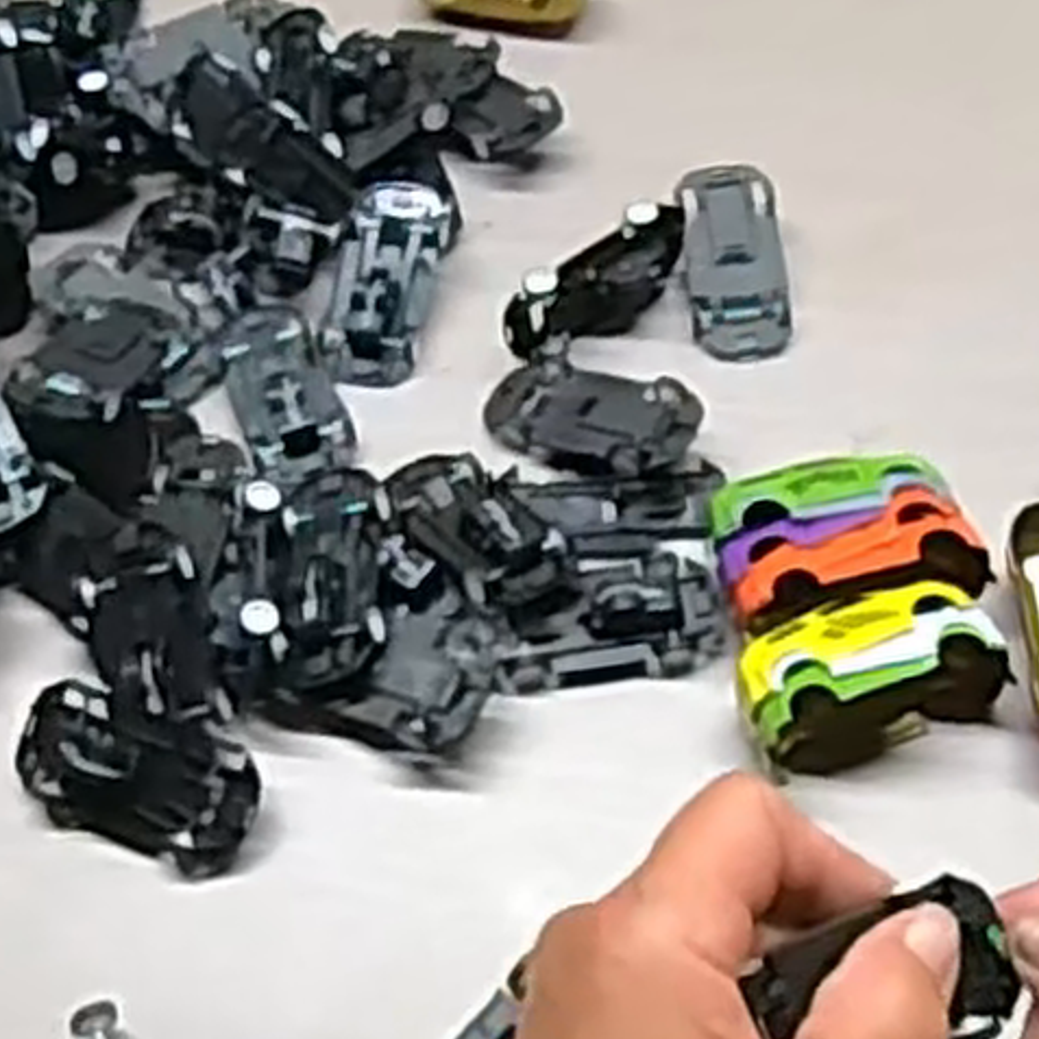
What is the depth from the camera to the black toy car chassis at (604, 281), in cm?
50.9
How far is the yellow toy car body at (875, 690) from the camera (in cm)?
42.5
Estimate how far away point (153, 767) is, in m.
0.42
